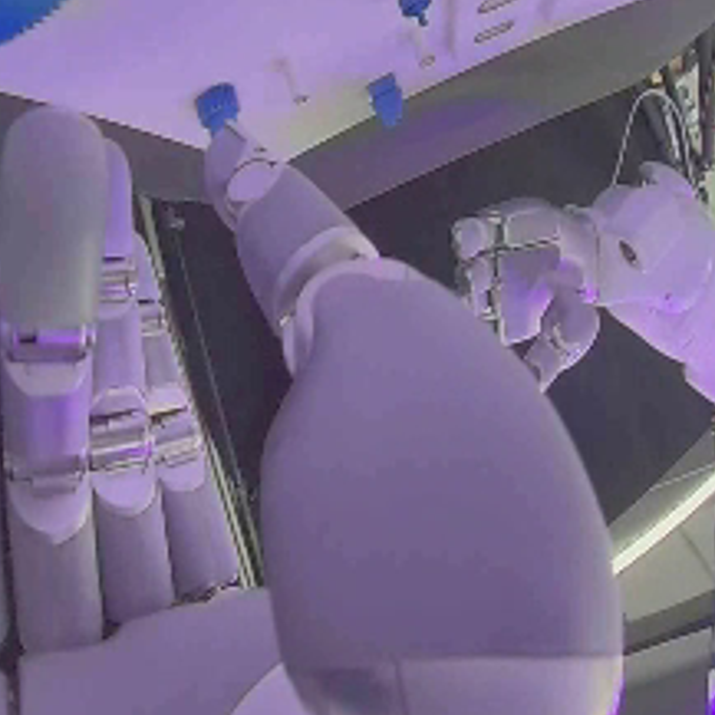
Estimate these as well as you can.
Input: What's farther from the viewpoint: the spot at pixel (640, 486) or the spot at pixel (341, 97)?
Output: the spot at pixel (640, 486)
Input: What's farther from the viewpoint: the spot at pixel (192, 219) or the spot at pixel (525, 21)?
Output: the spot at pixel (192, 219)
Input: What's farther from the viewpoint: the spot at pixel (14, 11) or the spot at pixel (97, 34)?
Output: the spot at pixel (97, 34)
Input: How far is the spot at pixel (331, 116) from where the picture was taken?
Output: 30.9 centimetres
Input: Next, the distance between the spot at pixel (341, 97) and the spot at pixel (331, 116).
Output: 3.0 centimetres
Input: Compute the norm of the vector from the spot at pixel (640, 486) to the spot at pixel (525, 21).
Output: 164.2 centimetres
